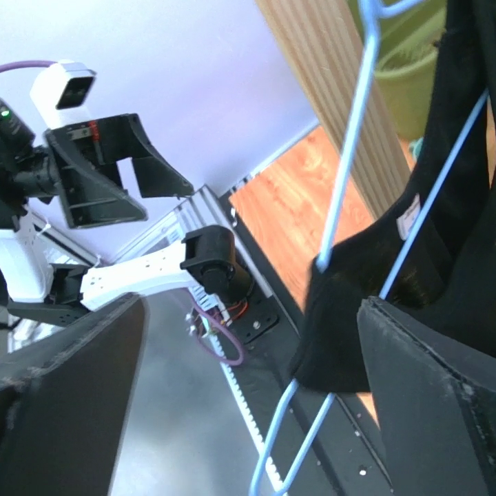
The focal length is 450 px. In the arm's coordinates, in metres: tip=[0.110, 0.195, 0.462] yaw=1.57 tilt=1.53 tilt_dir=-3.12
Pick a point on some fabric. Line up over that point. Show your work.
Fabric: at (494, 283)
Going straight down, the gripper lands at: (456, 486)
Gap right in the image ≈ 0.086 m
Gap up in the image ≈ 0.084 m
Image right, in the arm's axes = (cos(yaw), sin(yaw)) = (cos(1.57), sin(1.57)) = (0.001, 1.000)
Image up, in the arm's axes = (-sin(yaw), cos(yaw)) = (-1.000, 0.001)
Move = gap right × image right + gap up × image up = 0.086 × (0.001, 1.000) + 0.084 × (-1.000, 0.001) = (-0.084, 0.086) m
Goal = tip + move = (0.110, 0.195) + (-0.084, 0.086) = (0.026, 0.281) m
Distance to move = √((-0.084)² + 0.086²) = 0.120 m
Lined up before the move (within 0.02 m)? 0.120 ≥ 0.02, so no
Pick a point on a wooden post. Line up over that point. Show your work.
Wooden post: at (311, 23)
Going straight down, the gripper lands at: (456, 486)
Gap right in the image ≈ 0.031 m, after correcting for the viewing angle (in raw pixels, the point is left of the landing spot)
Gap up in the image ≈ 0.197 m
Image right, in the arm's axes = (cos(yaw), sin(yaw)) = (cos(1.57), sin(1.57)) = (0.001, 1.000)
Image up, in the arm's axes = (-sin(yaw), cos(yaw)) = (-1.000, 0.001)
Move = gap right × image right + gap up × image up = 0.031 × (0.001, 1.000) + 0.197 × (-1.000, 0.001) = (-0.197, 0.031) m
Goal = tip + move = (0.110, 0.195) + (-0.197, 0.031) = (-0.087, 0.226) m
Distance to move = √((-0.197)² + 0.031²) = 0.199 m
Lined up before the move (within 0.02 m)? 0.199 ≥ 0.02, so no
